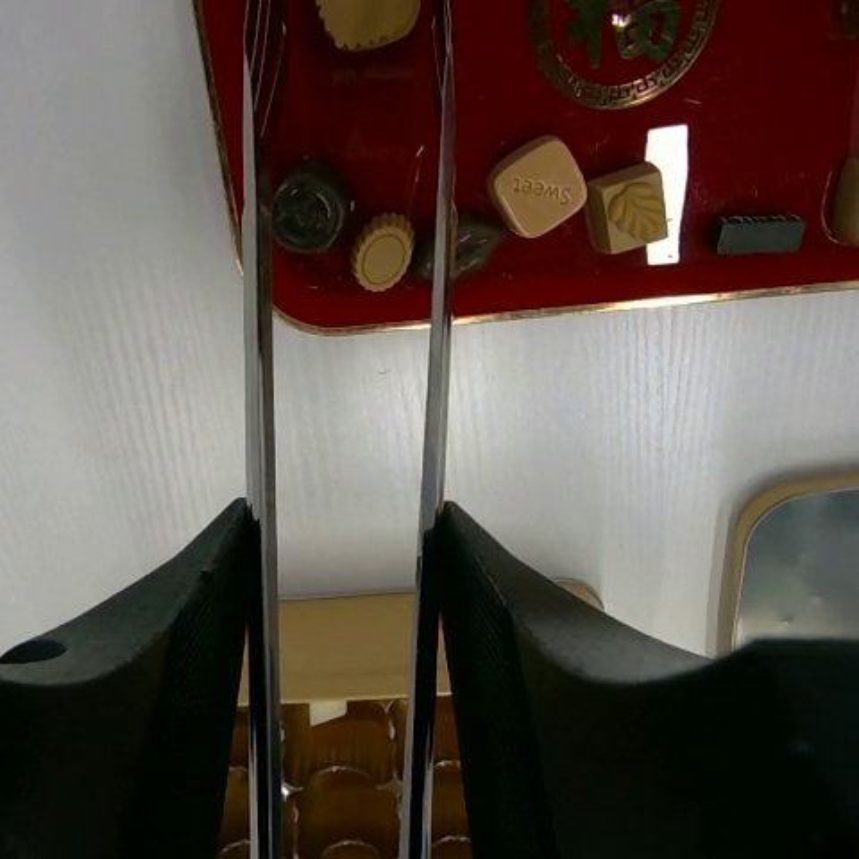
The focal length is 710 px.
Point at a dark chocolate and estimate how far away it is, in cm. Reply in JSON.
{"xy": [312, 201], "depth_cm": 21.2}
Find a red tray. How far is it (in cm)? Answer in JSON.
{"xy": [777, 99], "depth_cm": 21.0}
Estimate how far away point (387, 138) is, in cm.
21.8
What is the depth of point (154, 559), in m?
0.288
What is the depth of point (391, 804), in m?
0.274
